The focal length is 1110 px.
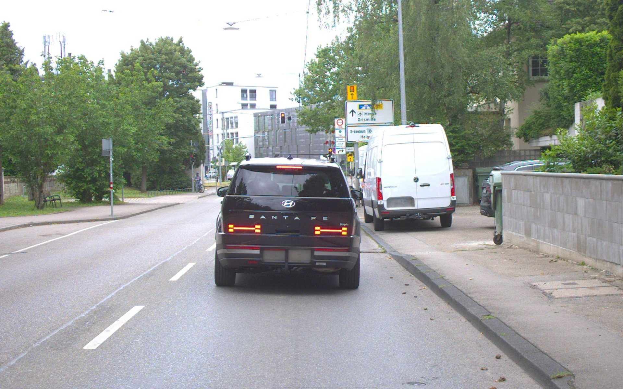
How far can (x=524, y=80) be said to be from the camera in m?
46.6

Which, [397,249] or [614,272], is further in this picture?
[397,249]

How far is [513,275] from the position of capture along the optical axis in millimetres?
14539

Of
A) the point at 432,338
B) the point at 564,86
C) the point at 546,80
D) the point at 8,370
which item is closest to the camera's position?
the point at 8,370

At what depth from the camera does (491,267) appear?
15922mm

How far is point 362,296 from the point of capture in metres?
14.0

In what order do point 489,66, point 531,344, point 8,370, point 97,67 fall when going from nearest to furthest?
point 8,370 < point 531,344 < point 489,66 < point 97,67

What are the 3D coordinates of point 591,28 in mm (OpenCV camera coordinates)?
(10957, -6280, 43205)

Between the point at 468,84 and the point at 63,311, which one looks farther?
the point at 468,84

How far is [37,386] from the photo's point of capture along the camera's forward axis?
311 inches

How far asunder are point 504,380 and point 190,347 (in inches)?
110

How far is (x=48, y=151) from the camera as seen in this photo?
44877 mm

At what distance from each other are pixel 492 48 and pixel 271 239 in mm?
32398

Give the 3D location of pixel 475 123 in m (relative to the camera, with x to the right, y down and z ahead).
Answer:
(6.46, -2.59, 43.14)

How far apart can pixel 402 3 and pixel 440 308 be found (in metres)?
33.6

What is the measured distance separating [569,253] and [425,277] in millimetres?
2118

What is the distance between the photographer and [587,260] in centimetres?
1529

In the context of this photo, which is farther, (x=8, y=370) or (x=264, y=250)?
(x=264, y=250)

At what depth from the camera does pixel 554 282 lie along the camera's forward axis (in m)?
13.5

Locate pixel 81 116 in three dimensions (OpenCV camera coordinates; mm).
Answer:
(-9472, -3068, 46283)

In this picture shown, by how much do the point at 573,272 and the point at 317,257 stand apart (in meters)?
3.67

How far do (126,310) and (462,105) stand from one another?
31.8 m

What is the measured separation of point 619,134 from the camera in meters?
19.8
